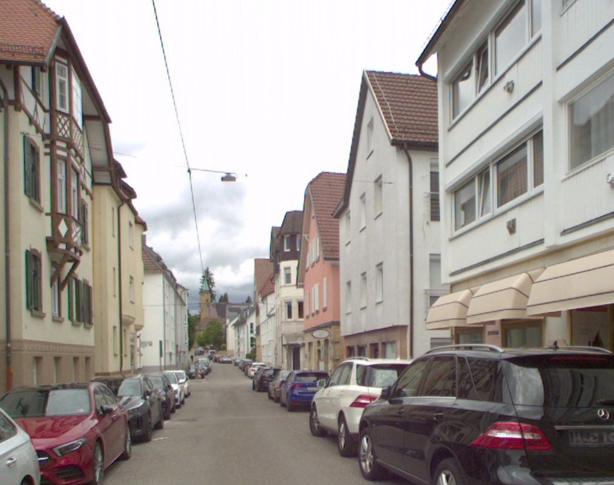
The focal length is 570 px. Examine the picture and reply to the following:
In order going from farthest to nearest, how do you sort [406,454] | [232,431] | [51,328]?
[51,328]
[232,431]
[406,454]

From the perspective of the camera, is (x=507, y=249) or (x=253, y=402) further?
(x=253, y=402)

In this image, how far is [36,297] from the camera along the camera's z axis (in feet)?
58.3

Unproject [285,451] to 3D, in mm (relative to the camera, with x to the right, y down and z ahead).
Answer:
(-401, 3804, 10176)

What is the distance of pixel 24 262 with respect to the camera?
1668cm

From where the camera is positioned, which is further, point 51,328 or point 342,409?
point 51,328

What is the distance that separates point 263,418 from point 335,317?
14.4m

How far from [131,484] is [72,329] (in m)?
15.2

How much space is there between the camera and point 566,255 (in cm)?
990

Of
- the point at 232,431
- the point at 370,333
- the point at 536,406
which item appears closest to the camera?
the point at 536,406

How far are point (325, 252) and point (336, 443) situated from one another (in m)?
21.1

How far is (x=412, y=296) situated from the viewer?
19.5 m

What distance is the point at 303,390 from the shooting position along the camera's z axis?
62.4 ft

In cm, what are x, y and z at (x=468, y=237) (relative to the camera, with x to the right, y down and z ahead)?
(384, -8, 1371)

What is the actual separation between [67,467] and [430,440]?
14.9 ft

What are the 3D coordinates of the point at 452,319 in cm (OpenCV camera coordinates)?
(329, 170, 1264)

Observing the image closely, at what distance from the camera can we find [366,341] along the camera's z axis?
23.8m

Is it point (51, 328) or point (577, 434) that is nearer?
point (577, 434)

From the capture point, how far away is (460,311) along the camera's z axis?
498 inches

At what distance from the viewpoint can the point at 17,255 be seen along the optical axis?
16.4m

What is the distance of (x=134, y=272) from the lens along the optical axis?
1338 inches

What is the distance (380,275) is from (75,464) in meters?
16.8

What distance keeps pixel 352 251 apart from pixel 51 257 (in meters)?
12.5
